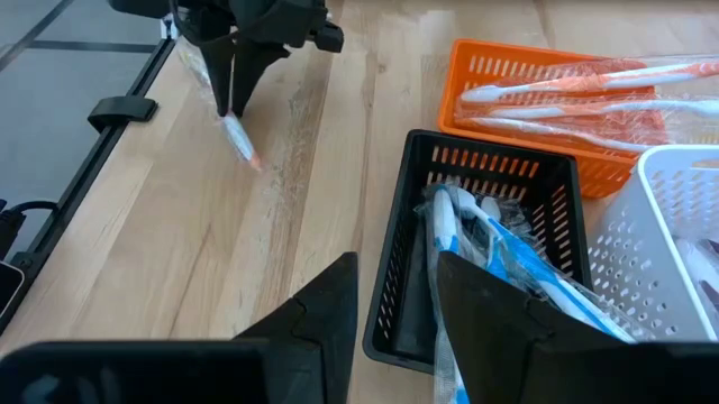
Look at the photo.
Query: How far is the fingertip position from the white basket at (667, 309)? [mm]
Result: 146 millimeters
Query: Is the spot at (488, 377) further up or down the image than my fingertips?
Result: down
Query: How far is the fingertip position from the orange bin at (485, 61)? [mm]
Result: 264 millimeters
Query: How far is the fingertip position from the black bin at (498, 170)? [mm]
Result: 178 millimeters
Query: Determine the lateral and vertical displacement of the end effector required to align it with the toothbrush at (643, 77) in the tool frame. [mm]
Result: right: 196 millimeters, up: 49 millimeters
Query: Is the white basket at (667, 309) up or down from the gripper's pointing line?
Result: down
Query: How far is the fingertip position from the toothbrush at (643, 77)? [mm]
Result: 273 millimeters
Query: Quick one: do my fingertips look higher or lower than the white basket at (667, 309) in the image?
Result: higher
